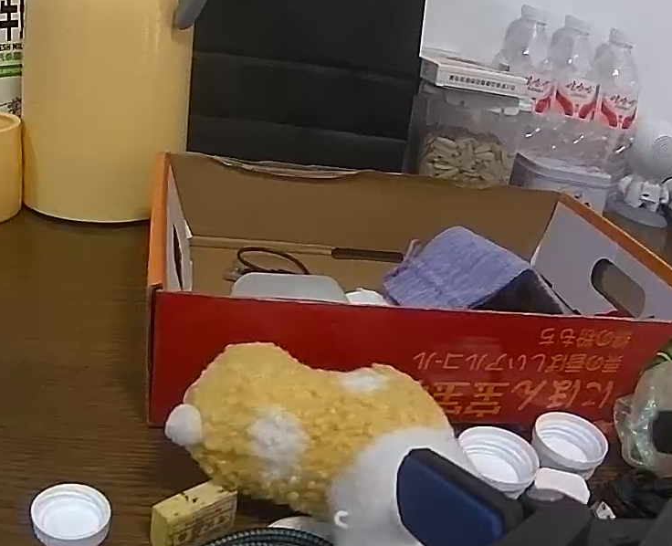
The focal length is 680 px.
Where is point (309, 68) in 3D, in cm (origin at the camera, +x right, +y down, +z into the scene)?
(-2.1, -19.7, 63.9)

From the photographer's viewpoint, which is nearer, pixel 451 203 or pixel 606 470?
pixel 606 470

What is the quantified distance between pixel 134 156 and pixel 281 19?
220 mm

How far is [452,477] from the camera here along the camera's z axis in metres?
0.120

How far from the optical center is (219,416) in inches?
9.07

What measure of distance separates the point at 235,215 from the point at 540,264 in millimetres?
258

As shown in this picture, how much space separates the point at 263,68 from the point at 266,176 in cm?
19.1

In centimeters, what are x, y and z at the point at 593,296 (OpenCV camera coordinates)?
(19.5, 1.6, 48.8)

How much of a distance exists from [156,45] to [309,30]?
19.2cm

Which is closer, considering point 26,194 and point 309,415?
point 309,415

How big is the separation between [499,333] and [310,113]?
1.321 ft

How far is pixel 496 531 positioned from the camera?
0.103m

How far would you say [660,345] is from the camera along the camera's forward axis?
0.340 metres

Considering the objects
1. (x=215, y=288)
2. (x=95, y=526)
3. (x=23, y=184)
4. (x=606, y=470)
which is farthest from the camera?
(x=23, y=184)

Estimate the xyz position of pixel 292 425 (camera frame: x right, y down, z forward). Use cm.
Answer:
(-1.4, 5.2, 23.1)

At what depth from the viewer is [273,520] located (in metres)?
0.257

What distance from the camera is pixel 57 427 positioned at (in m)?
0.285

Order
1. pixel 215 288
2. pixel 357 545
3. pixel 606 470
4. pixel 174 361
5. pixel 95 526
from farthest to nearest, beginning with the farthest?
1. pixel 215 288
2. pixel 606 470
3. pixel 174 361
4. pixel 95 526
5. pixel 357 545

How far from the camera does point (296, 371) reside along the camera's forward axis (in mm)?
251

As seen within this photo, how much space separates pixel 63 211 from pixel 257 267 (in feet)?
0.556

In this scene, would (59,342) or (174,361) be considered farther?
(59,342)

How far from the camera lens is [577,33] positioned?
2.483 feet

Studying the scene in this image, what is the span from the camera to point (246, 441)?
22.8 centimetres
